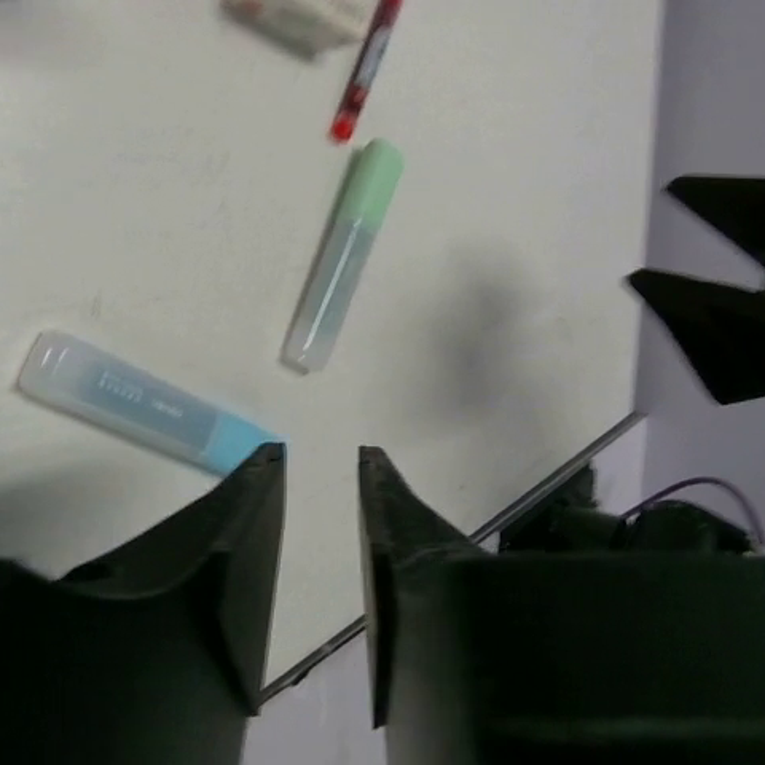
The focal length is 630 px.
How broad is the green pen seen at (376, 174)? A rough figure will do.
Answer:
0.02 m
What's your best estimate of how long the green pen seen at (376, 174) is? A rough figure will do.
Answer:
0.12 m
Tell me the distance from the viewpoint to the green pen seen at (376, 174). A rough figure will do.
Answer:
0.30 m
